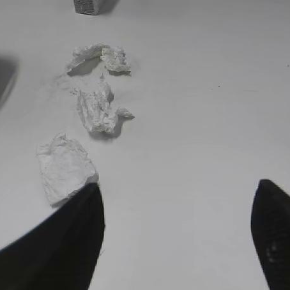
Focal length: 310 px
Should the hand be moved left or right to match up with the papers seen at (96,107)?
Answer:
Left.
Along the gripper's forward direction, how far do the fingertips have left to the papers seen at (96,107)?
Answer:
29.0 centimetres.
